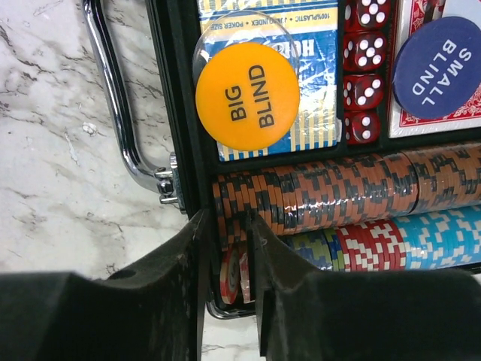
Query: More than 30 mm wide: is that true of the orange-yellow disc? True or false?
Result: True
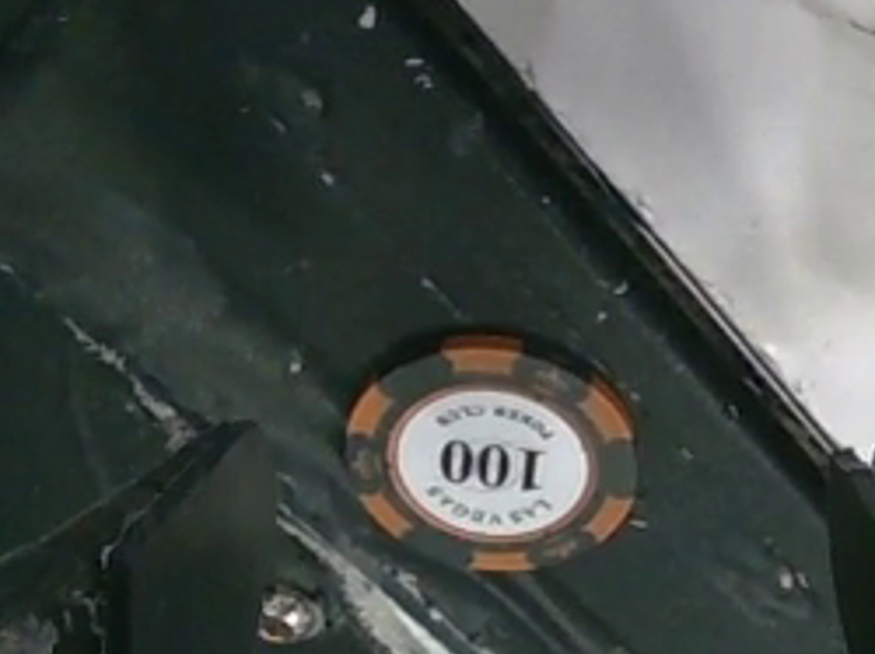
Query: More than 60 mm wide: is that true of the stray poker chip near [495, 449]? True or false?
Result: False
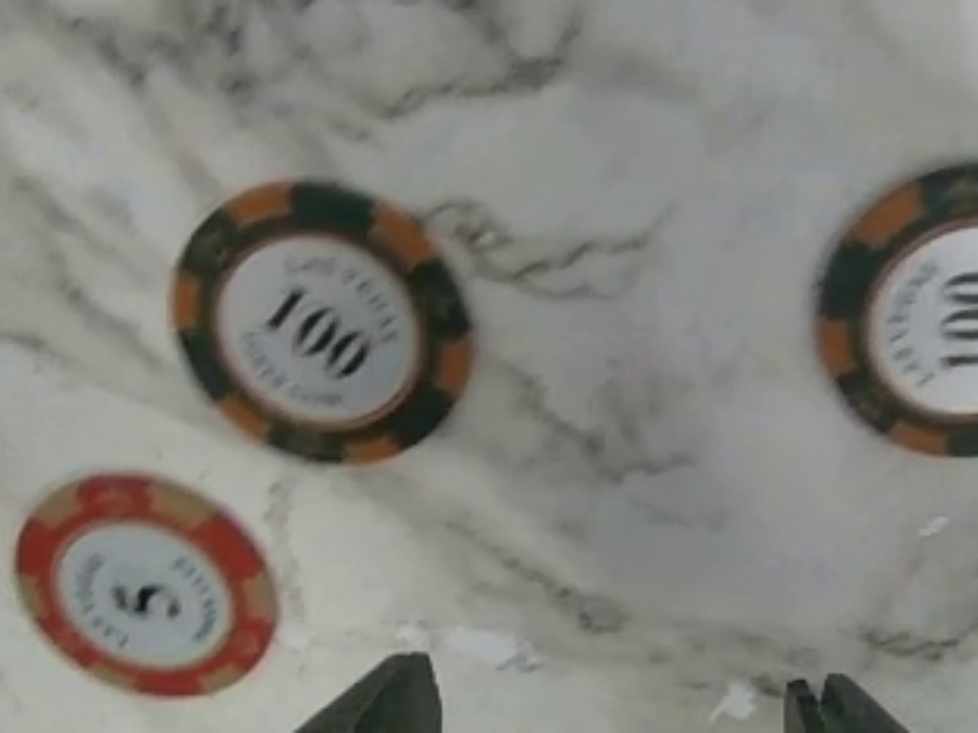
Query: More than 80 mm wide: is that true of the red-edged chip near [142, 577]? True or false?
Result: False
